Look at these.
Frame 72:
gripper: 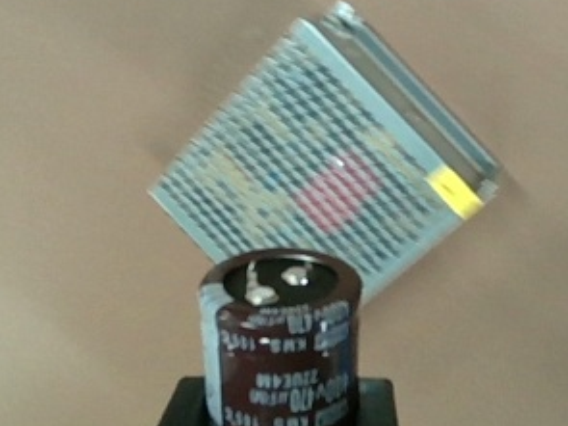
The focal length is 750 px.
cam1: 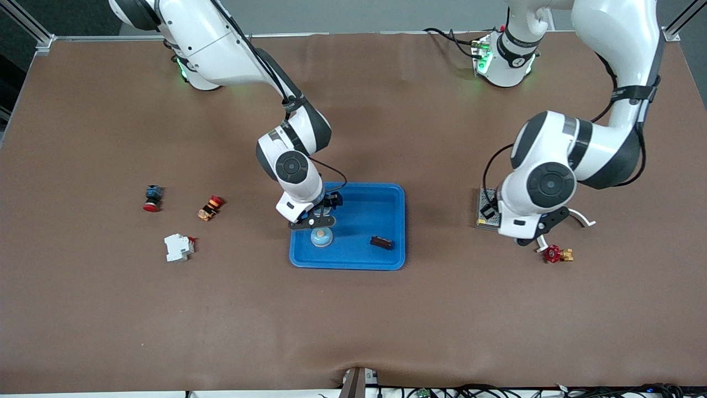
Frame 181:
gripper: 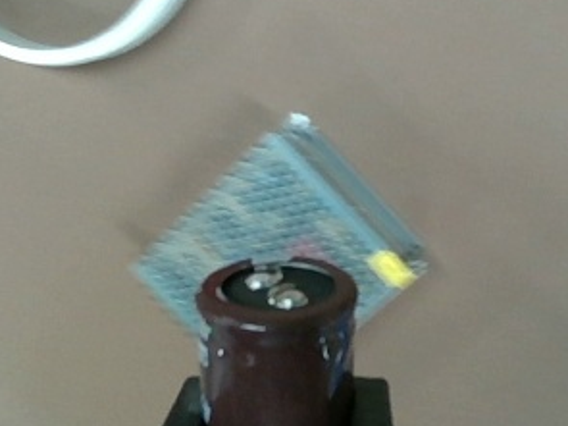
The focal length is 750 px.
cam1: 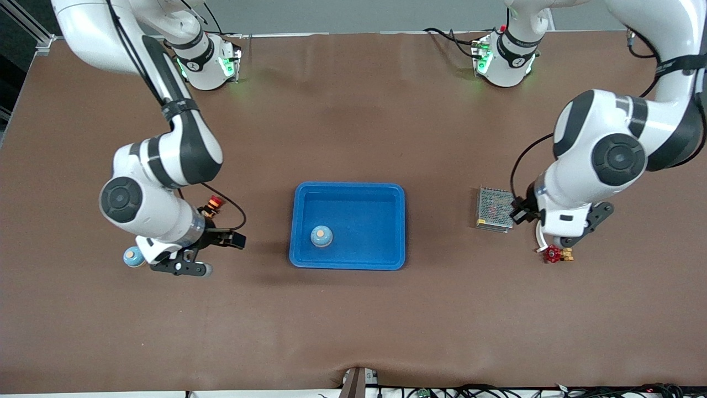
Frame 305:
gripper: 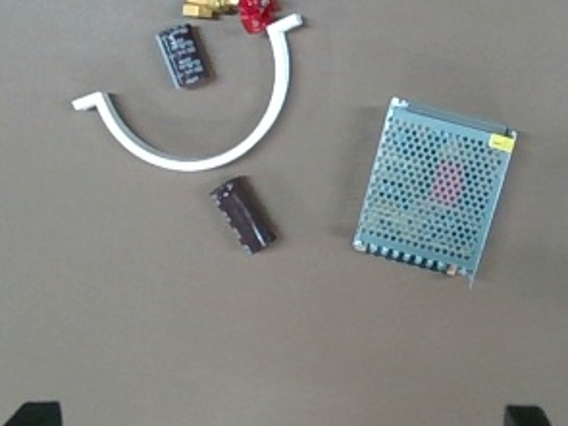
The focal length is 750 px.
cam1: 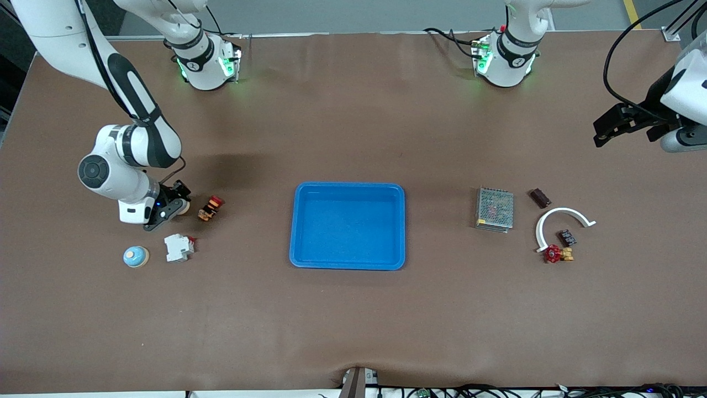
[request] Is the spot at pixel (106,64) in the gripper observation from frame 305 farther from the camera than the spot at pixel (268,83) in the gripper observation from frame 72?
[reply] yes
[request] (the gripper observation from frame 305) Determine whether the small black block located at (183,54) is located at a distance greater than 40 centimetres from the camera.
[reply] yes
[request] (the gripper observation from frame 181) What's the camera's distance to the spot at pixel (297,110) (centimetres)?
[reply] 39.6
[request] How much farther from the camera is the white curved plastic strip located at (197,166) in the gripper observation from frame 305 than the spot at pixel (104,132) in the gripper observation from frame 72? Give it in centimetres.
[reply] 23.3
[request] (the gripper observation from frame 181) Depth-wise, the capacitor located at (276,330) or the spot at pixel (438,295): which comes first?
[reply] capacitor located at (276,330)
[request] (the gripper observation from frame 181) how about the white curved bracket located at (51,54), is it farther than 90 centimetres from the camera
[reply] no
